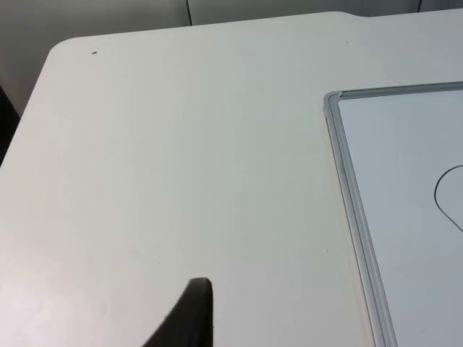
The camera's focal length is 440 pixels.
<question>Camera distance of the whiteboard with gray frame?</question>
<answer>51.1 centimeters</answer>
